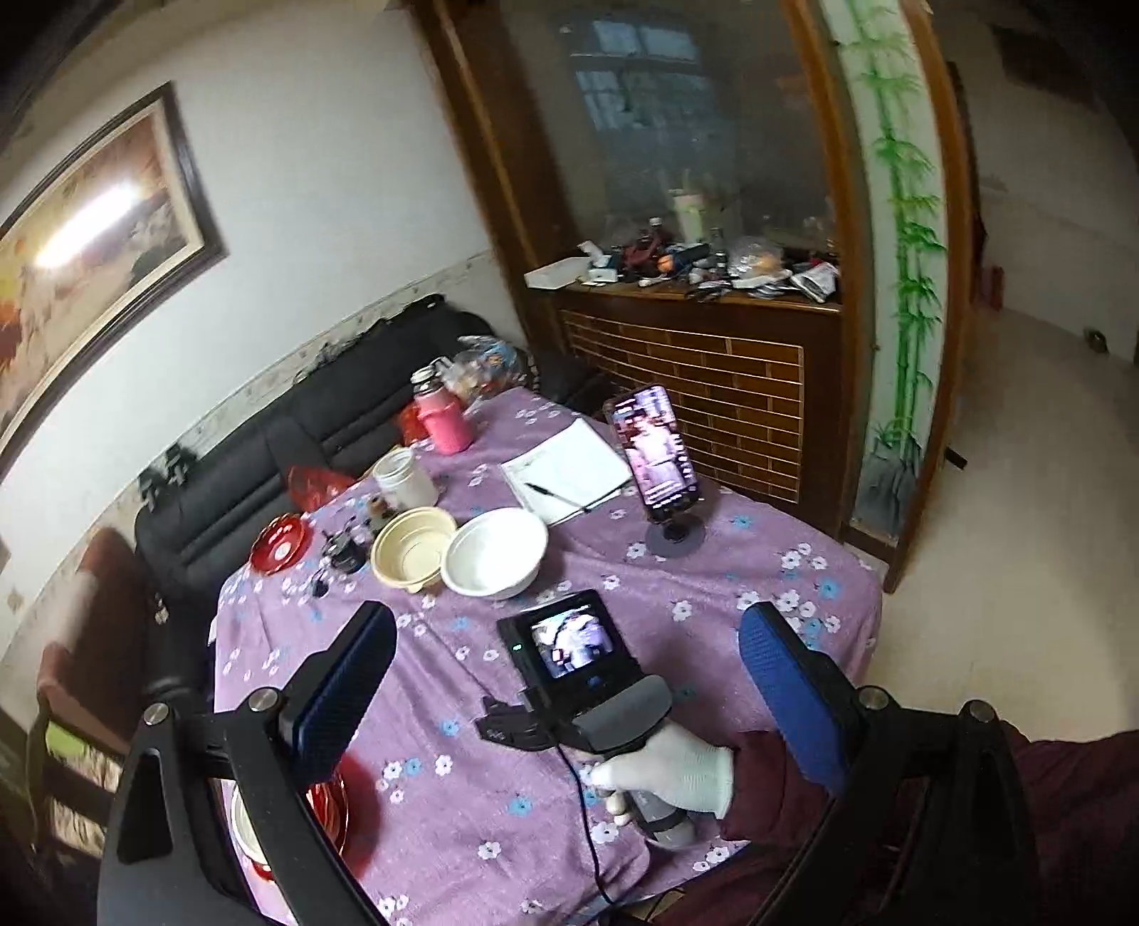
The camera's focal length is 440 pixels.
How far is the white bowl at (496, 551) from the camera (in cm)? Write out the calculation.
True span ≈ 14.3 cm
Opposite edges: (474, 597), (518, 508)
Span in pixels = √((518 − 474)² + (597 − 508)²) = 99 px
Distance = focal length × true span ÷ span in pixels = 440 × 14.3 ÷ 99 = 63.6 cm
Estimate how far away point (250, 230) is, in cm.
124.9
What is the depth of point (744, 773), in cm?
23.7
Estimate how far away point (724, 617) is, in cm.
46.1
